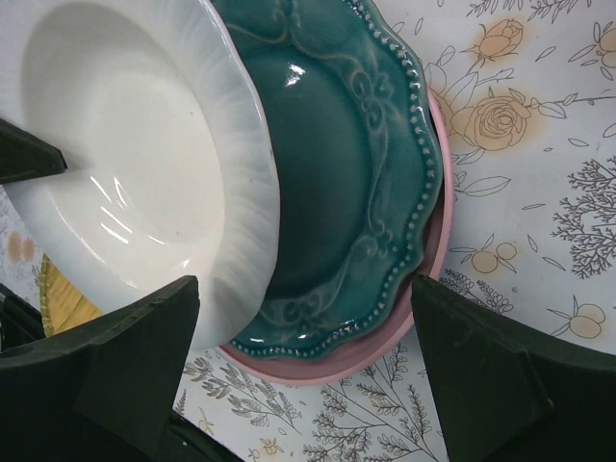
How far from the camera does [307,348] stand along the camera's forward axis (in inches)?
7.79

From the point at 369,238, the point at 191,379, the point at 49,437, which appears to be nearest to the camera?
the point at 49,437

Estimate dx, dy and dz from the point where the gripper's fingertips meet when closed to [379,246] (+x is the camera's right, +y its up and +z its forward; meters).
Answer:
(0.034, 0.014, 0.024)

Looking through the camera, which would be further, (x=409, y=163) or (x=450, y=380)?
(x=409, y=163)

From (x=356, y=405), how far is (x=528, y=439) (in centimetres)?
15.9

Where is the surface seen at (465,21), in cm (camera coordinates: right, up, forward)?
(7.9, 10.7, 18.7)

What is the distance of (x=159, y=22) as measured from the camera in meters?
0.124

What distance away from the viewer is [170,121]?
169mm

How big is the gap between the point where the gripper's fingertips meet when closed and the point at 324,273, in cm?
5.3

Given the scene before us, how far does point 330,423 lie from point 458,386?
14.6cm

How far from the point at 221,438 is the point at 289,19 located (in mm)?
274

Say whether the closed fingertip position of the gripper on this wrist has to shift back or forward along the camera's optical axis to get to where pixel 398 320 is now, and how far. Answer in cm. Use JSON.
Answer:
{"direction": "forward", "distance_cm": 1.9}

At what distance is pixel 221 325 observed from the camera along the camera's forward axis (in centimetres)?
16.1

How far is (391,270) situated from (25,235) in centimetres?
47.3

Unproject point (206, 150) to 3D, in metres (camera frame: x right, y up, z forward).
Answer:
(-0.044, 0.037, 0.164)

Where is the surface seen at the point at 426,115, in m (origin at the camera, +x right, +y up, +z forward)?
(0.047, 0.048, 0.150)

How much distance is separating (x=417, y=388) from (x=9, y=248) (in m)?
0.524

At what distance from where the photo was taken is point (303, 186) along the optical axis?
0.201 m

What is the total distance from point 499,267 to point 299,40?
146mm

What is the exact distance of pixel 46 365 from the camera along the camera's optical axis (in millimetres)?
63

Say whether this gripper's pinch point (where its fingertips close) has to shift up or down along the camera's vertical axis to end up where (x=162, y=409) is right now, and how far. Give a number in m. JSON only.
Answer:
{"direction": "down", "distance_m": 0.032}

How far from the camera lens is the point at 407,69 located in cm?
15.1

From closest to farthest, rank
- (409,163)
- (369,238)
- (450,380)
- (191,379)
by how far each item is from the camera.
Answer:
1. (450,380)
2. (409,163)
3. (369,238)
4. (191,379)

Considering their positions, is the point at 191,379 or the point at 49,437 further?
the point at 191,379

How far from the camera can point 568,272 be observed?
16.4 centimetres

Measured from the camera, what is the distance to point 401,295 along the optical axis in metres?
0.168

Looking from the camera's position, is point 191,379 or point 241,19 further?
point 191,379
